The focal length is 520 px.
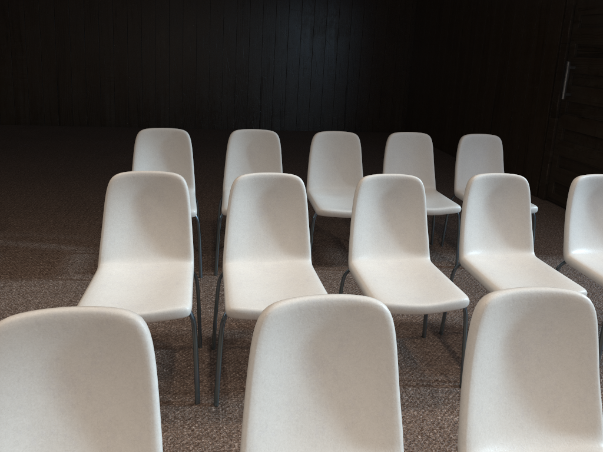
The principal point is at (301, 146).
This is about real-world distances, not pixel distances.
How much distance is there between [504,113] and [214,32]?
4672 millimetres

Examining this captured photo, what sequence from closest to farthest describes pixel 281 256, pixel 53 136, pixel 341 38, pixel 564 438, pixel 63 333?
pixel 63 333 → pixel 564 438 → pixel 281 256 → pixel 53 136 → pixel 341 38

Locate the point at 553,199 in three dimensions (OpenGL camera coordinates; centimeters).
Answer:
(264, -55, -541)

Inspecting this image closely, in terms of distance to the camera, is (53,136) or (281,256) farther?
(53,136)

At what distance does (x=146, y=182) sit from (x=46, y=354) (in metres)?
1.28

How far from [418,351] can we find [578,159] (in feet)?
10.9

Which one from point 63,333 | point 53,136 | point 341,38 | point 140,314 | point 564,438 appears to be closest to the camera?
point 63,333

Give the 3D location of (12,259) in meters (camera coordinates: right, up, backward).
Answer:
(-1.95, -0.76, -3.47)

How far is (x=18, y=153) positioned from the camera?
6353 millimetres

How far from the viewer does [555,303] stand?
1.44m

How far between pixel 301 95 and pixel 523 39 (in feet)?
12.9

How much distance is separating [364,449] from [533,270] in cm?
163

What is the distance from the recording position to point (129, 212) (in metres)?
2.45

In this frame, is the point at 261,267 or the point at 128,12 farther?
the point at 128,12

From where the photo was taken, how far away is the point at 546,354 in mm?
1473

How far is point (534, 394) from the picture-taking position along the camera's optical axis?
4.82 ft

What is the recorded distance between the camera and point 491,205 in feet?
9.17

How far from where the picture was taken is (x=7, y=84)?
8.00 m

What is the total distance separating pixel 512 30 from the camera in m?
6.11

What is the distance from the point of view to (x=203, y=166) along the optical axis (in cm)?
617

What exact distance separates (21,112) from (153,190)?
6.80m

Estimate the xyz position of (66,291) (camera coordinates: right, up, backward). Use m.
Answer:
(-1.40, -0.87, -3.08)

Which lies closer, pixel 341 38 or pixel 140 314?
pixel 140 314
